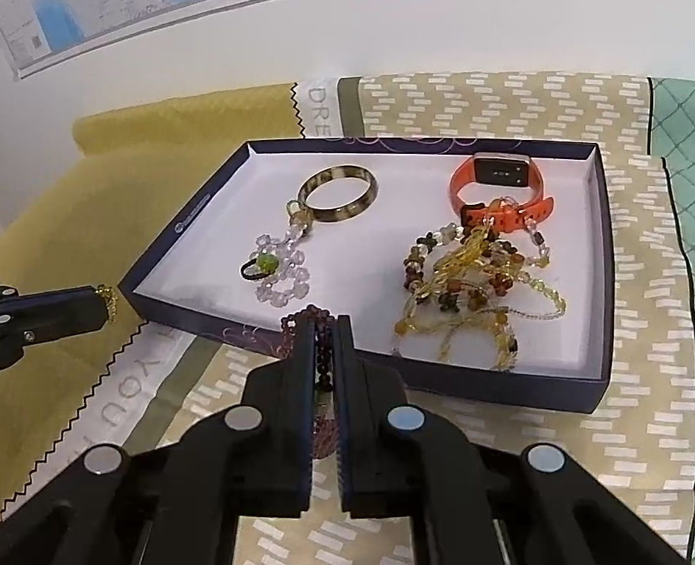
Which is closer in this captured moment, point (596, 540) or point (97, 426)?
point (596, 540)

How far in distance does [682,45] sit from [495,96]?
0.186 m

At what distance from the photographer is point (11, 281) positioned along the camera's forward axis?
38.3 centimetres

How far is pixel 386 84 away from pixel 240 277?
0.225m

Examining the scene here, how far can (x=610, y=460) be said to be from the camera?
16.8 centimetres

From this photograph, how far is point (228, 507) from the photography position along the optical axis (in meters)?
0.064

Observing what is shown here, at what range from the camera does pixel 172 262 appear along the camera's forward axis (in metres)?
0.319

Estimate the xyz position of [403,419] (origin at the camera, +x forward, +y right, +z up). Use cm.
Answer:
(8.3, 1.1, -2.6)

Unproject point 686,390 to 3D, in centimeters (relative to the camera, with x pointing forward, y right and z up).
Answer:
(17.5, 16.9, -6.1)

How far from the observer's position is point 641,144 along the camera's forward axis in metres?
0.322

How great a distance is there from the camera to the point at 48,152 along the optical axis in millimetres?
732

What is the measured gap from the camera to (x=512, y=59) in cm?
34.5

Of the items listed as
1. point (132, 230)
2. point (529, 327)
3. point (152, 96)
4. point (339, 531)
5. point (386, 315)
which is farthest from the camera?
point (152, 96)

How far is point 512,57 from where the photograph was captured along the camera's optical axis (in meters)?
0.343

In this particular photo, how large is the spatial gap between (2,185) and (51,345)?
39.81 inches

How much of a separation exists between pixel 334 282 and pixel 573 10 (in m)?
0.295

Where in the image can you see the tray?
(603, 258)

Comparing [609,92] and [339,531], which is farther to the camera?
[609,92]
